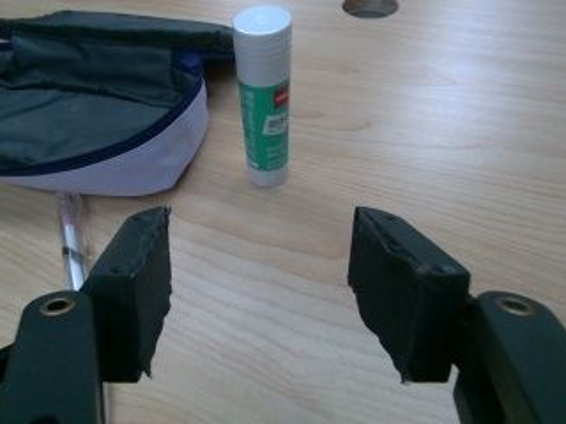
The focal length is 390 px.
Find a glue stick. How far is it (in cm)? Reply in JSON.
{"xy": [262, 23], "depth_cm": 16.0}
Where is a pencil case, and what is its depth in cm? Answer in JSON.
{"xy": [62, 110], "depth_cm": 28.6}
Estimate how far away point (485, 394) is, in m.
0.06
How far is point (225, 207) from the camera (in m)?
0.23
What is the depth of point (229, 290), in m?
0.19
